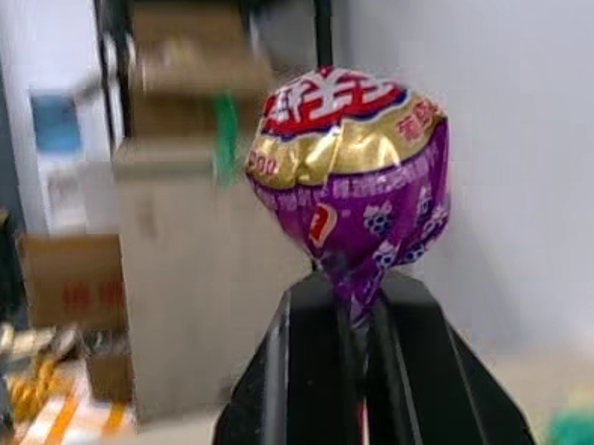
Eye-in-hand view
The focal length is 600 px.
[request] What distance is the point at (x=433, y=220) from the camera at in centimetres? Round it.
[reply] 9
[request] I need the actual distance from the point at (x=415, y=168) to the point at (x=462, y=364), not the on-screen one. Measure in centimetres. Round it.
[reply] 3
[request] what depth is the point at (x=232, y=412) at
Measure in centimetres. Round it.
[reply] 7
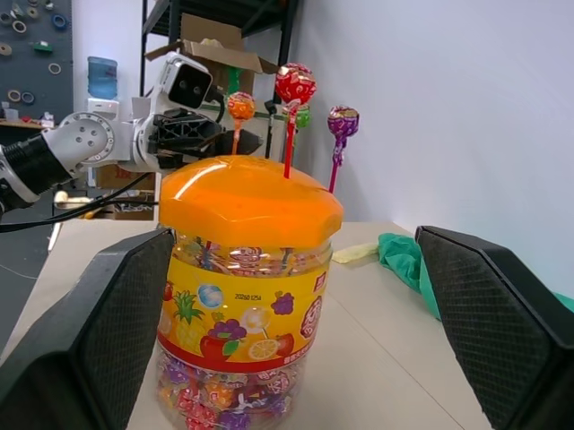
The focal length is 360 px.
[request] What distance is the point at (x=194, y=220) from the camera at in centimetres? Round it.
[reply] 24
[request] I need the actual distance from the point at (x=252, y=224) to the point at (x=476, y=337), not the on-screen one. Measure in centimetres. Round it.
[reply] 17
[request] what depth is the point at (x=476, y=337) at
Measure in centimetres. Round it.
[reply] 7
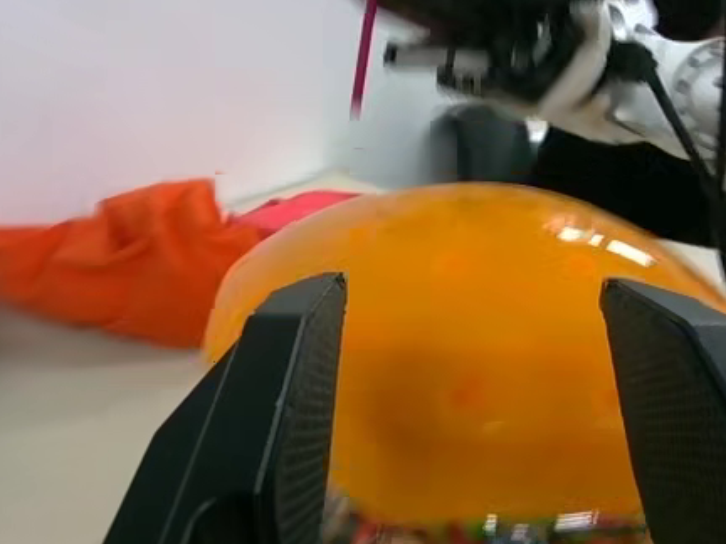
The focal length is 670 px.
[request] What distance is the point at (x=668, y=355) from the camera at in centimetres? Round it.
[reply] 8
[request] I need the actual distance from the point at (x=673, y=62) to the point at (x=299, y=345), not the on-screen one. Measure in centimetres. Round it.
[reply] 28
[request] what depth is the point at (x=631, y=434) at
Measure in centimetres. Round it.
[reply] 9
